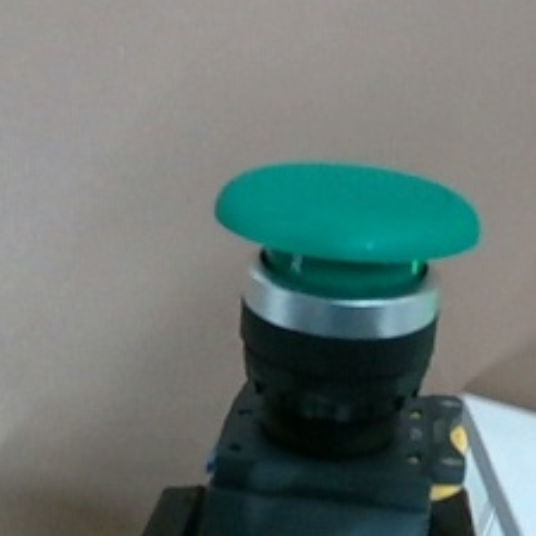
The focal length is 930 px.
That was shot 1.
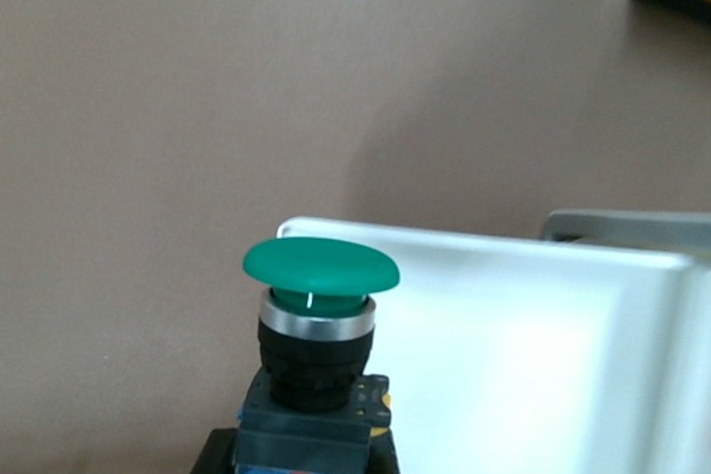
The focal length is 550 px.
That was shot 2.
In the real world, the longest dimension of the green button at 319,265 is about 3.8 centimetres.
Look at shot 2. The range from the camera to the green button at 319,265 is 13.3 centimetres.
